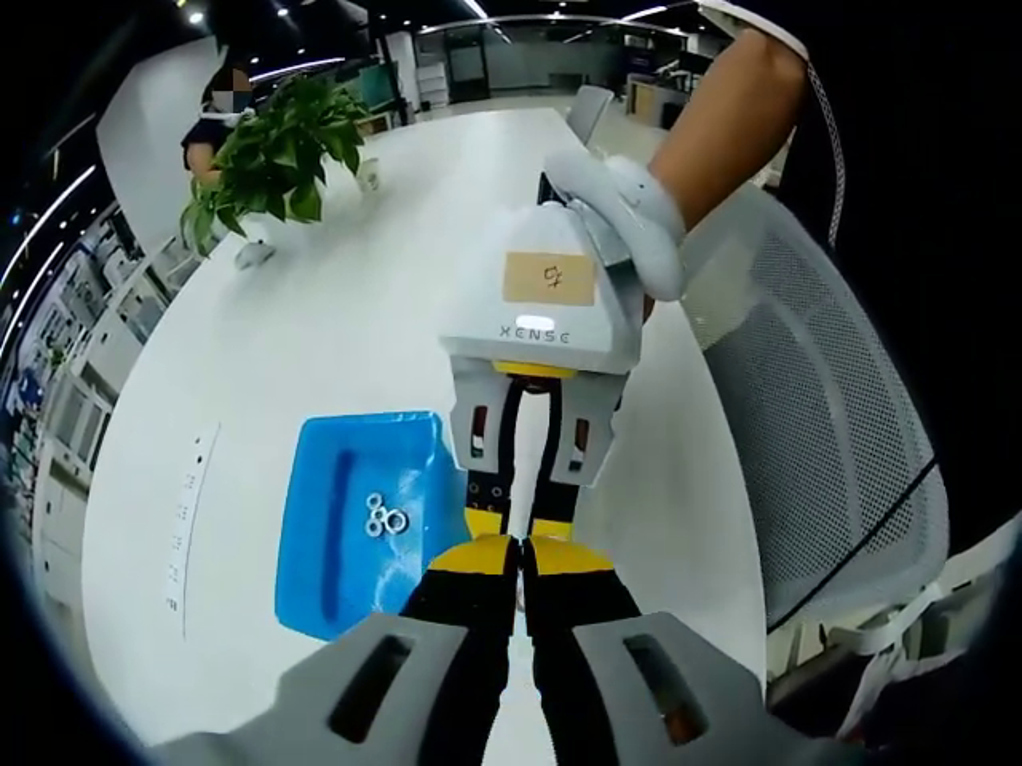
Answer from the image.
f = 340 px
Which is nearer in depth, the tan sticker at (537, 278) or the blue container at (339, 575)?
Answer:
The tan sticker.
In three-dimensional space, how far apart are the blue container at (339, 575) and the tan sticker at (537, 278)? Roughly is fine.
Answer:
0.26 m.
